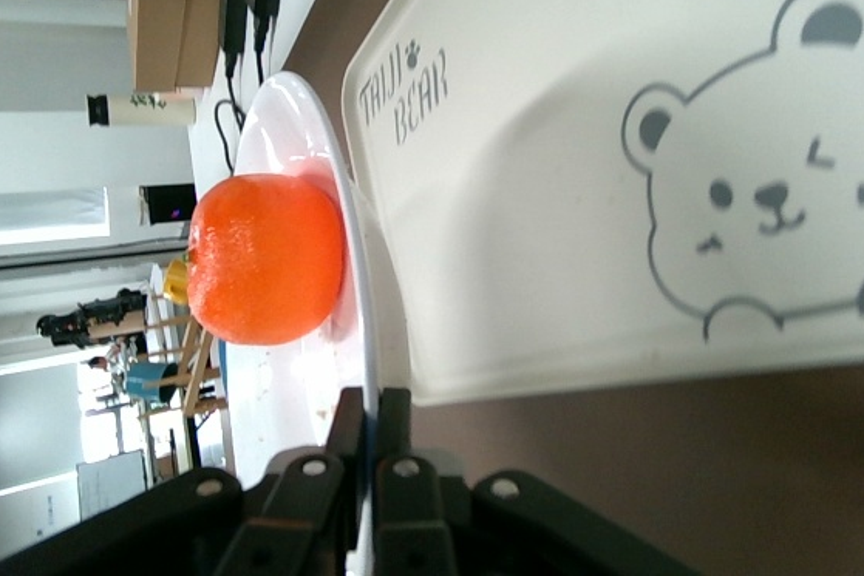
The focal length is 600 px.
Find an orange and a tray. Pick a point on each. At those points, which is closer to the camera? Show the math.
Orange: pixel (268, 240), depth ≈ 22.1 cm
Tray: pixel (625, 93), depth ≈ 24.5 cm
Depths: 22.1 < 24.5
Closer to the camera: orange
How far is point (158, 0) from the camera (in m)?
0.860
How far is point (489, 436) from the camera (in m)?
0.356
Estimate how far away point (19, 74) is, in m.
2.306
